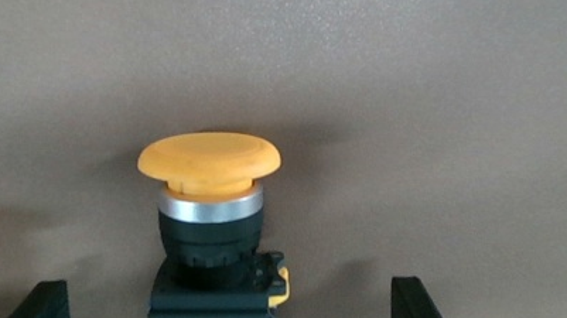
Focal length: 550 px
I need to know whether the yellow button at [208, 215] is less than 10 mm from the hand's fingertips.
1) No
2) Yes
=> 1
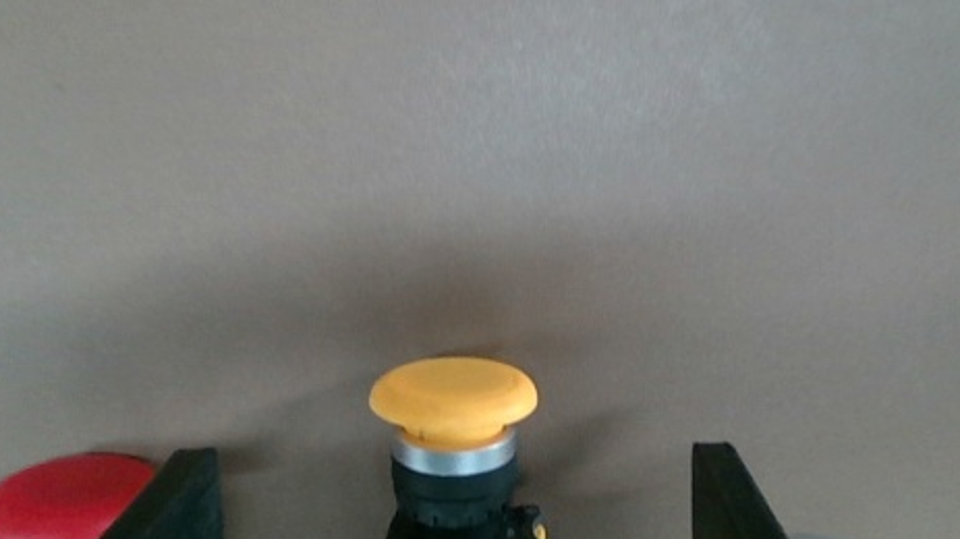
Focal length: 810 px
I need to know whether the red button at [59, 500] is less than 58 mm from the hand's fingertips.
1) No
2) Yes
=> 1
